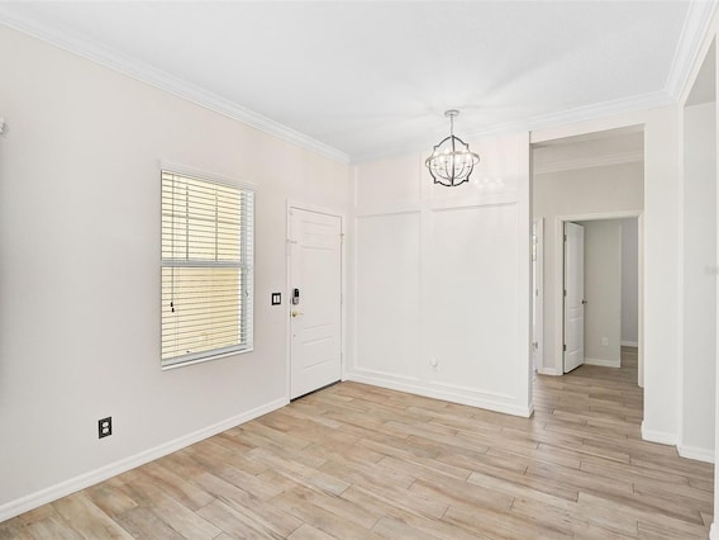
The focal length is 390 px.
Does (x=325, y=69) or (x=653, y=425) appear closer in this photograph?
(x=325, y=69)

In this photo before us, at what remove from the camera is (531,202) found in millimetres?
3828

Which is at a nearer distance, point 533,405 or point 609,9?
point 609,9

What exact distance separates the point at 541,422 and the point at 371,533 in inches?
88.2

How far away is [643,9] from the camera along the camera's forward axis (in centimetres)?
221

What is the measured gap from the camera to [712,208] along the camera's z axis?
294 cm

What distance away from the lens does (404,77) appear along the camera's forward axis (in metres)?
2.93

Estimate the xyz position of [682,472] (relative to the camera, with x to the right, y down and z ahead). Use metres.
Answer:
(2.21, 1.38, 2.78)

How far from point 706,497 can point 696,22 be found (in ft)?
9.11

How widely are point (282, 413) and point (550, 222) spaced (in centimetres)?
424

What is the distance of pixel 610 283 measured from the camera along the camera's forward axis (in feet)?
19.8

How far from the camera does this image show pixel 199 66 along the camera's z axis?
274 cm

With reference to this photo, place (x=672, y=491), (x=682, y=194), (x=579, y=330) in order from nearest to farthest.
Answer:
(x=672, y=491) < (x=682, y=194) < (x=579, y=330)

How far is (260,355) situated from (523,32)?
10.6 feet

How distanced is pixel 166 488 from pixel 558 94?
13.3 feet

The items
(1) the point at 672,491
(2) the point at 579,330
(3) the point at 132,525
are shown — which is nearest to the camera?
(3) the point at 132,525

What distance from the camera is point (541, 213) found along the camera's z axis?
18.1ft

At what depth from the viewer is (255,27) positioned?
2.31 m

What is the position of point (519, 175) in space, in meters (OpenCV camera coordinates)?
(1.54, -0.91, 3.86)

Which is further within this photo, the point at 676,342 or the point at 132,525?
the point at 676,342

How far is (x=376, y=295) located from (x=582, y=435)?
2.43 metres

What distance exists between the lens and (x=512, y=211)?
3.90 metres

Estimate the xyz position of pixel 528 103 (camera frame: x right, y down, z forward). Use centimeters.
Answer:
(143, -141, 338)
